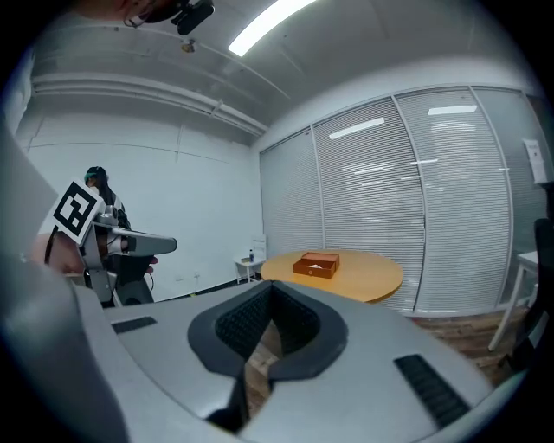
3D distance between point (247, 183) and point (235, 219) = 0.73 meters
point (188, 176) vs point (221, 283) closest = point (188, 176)
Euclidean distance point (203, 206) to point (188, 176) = 0.50 meters
